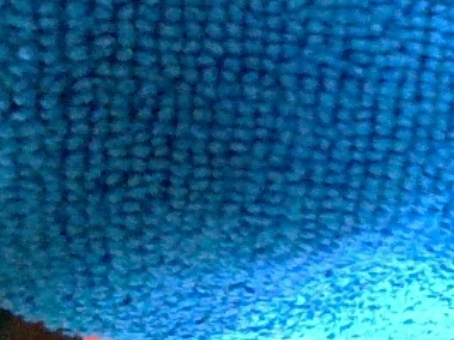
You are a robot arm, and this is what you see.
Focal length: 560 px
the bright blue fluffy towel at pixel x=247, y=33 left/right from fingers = Left 1 cm
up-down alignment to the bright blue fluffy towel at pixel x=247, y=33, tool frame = Up 4 cm
